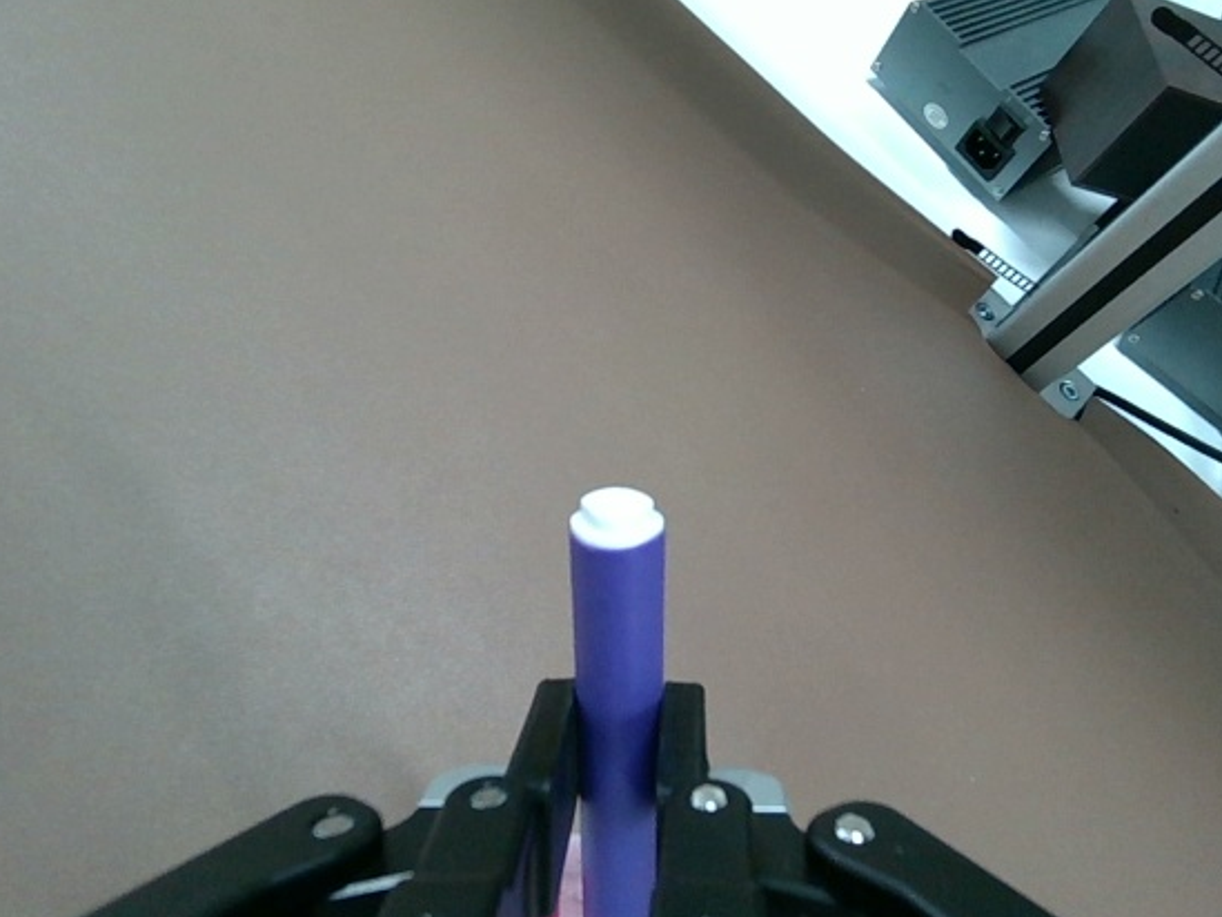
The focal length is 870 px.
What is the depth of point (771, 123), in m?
0.478
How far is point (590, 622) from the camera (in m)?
0.139
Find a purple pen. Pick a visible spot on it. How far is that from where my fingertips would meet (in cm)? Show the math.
Where the fingertips would meet: pixel (618, 736), depth ≈ 16.4 cm
Purple pen: pixel (617, 528), depth ≈ 13.6 cm
Ahead = object depth - fingertip depth = 13.6 - 16.4 = -2.8 cm
Right of the fingertips ≈ 0.2 cm
Down from the fingertips ≈ -4.4 cm
Total distance = sqrt(ahead^2 + right^2 + down^2) = sqrt((-2.8)^2 + 0.2^2 + (-4.4)^2) = 5.2 cm
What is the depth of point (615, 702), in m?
0.142
